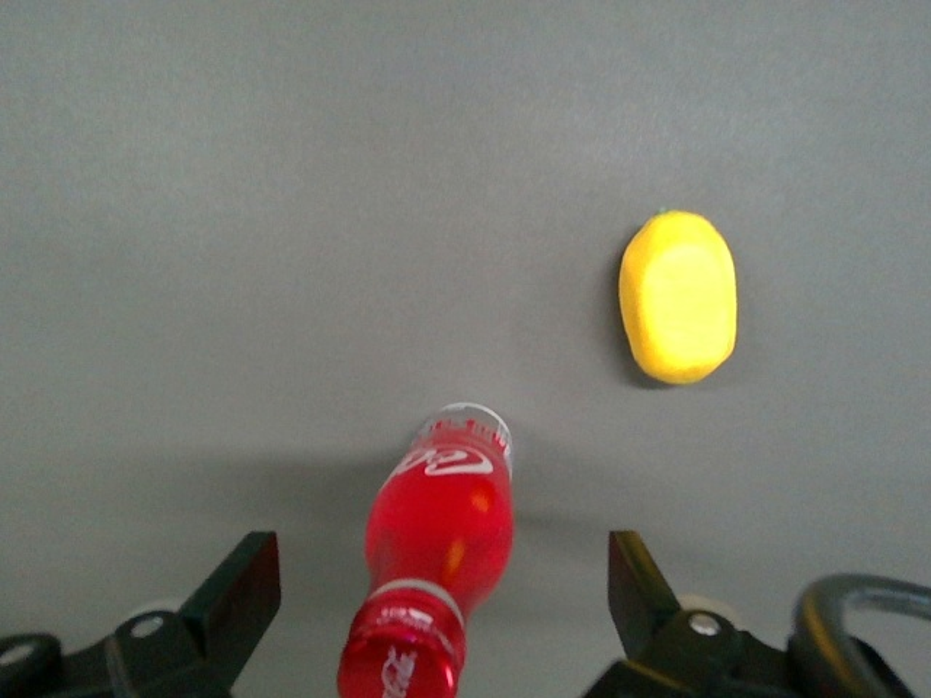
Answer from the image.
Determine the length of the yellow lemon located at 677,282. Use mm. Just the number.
80
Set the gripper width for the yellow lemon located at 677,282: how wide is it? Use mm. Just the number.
51
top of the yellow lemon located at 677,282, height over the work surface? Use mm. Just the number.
41
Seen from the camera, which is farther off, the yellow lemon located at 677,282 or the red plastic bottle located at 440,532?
yellow lemon
